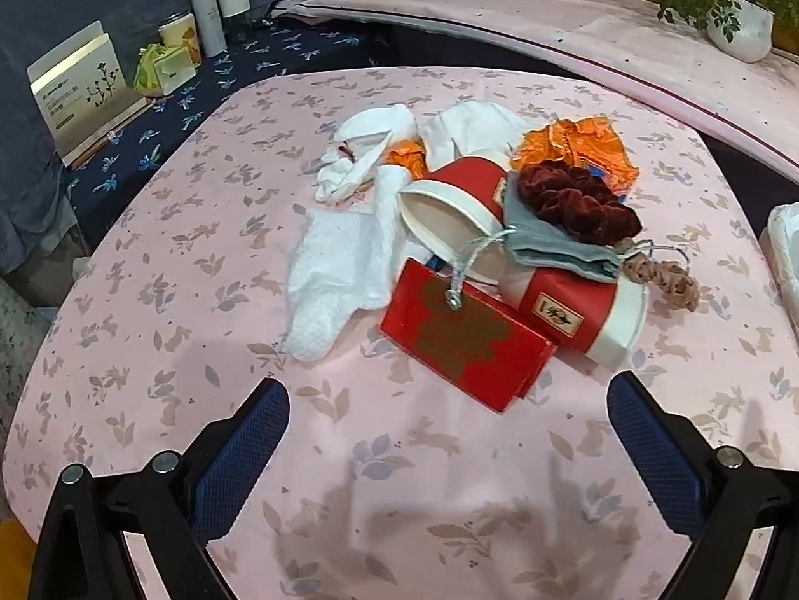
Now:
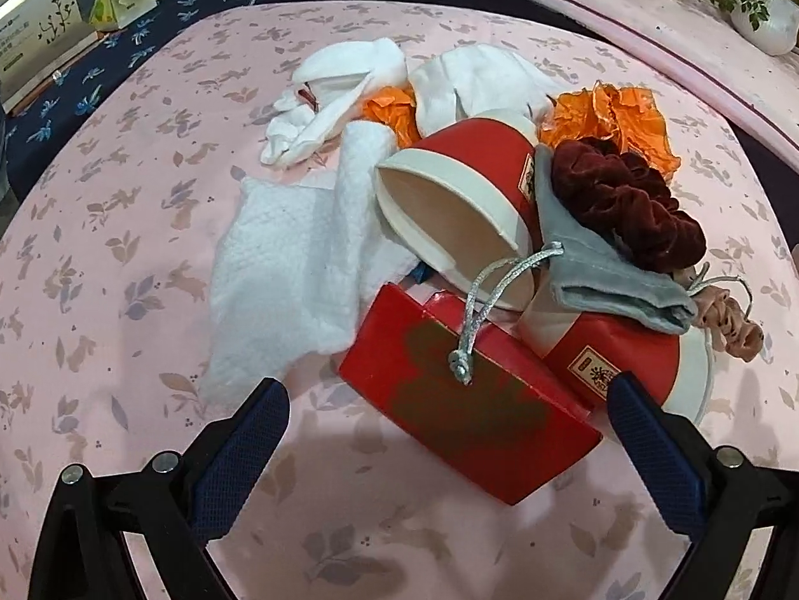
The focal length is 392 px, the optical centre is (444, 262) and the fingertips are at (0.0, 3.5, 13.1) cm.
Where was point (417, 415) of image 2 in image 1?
[431, 350]
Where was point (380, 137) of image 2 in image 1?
[400, 174]
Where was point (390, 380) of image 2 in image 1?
[413, 325]
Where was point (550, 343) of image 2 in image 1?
[519, 295]
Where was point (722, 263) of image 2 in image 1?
[677, 245]
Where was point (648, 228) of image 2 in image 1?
[579, 214]
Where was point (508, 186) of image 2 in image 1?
[486, 198]
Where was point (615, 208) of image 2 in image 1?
[559, 204]
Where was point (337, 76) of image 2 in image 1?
[366, 135]
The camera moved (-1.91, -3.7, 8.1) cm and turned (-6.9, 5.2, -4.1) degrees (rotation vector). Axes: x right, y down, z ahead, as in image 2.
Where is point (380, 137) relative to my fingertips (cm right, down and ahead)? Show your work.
Match in image 1: (400, 174)
Lens distortion: too large to triangulate
Estimated depth ~ 15.7 cm
Right of the camera ~ -2.7 cm
Down from the camera ~ -5.2 cm
Offset = (right, down, depth) - fingertips = (-2.7, -5.2, 15.7) - (0.0, 3.5, 13.1) = (-2.7, -8.7, 2.6) cm
If I closed now, would that point be between the fingertips? no
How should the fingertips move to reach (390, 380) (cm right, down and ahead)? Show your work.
Match in image 1: (413, 325)
Lens distortion: small
Corrected for the turn = (413, 325) rotated by (6.9, -5.2, 4.1) degrees = (375, 274)
Disparity in y = 274 - 380 = -106 px
Pixels from centre = 274 - 262 = 12 px
Depth = (focal length * move down - pixels from centre * move ahead) / disparity = (392 * (-3.7) - 12 * 8.1) / (-106) = (-1450.4 - 97.2) / (-106) = -1547.6 / (-106) = 14.6 cm
Right of the camera ~ -2.1 cm
Down from the camera ~ 4.6 cm
Offset = (right, down, depth) - fingertips = (-2.1, 4.6, 14.6) - (0.0, 3.5, 13.1) = (-2.1, 1.1, 1.5) cm
If I closed now, would that point be between the fingertips? maybe
